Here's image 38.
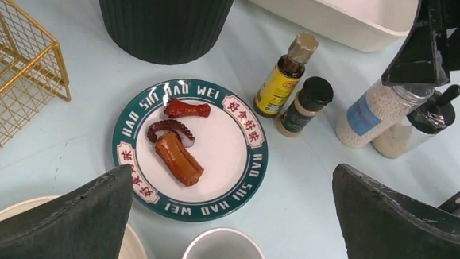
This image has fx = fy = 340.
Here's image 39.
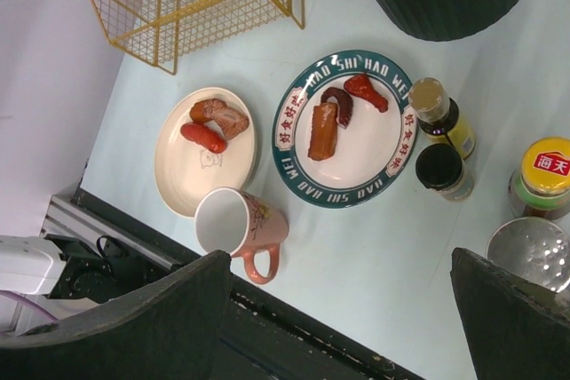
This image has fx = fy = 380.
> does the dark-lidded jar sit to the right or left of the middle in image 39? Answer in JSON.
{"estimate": "right"}
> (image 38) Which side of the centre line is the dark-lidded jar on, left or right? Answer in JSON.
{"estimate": "right"}
